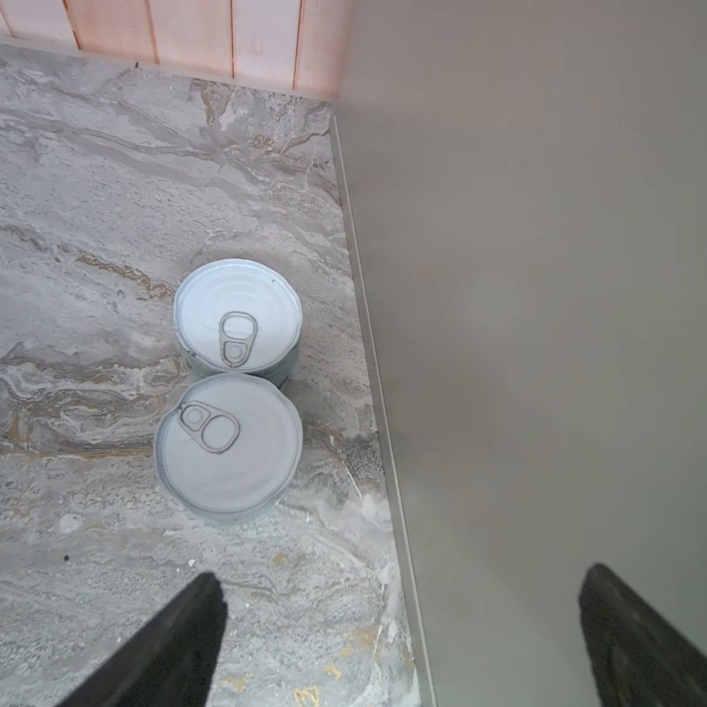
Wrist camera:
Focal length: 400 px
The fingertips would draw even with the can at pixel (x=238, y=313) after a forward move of 17.3 cm.
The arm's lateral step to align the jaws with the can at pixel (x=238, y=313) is 9.9 cm left.
